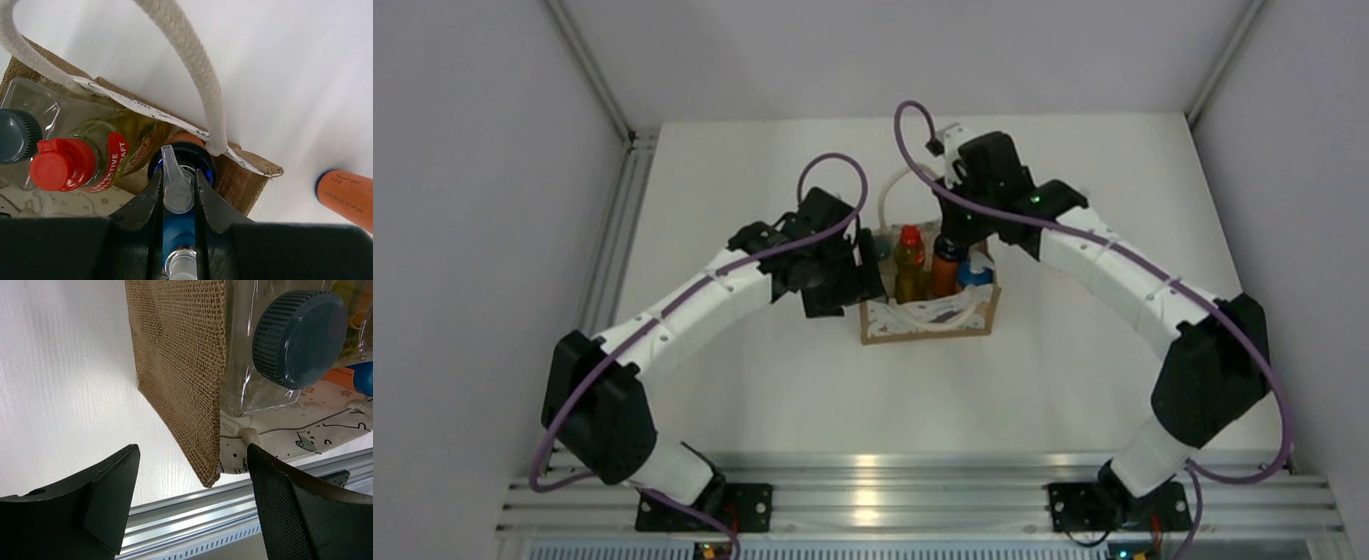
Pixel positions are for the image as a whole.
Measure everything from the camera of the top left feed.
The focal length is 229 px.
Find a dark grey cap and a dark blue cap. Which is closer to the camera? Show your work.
Dark grey cap: at (11, 136), depth ≈ 13.5 cm
Dark blue cap: at (202, 155), depth ≈ 17.9 cm
Comparison: 13.5 < 17.9
Closer: dark grey cap
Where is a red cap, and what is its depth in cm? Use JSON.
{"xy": [61, 164], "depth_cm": 11.3}
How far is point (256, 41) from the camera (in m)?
0.306
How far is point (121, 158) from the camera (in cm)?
16.0
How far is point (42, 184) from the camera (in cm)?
11.4
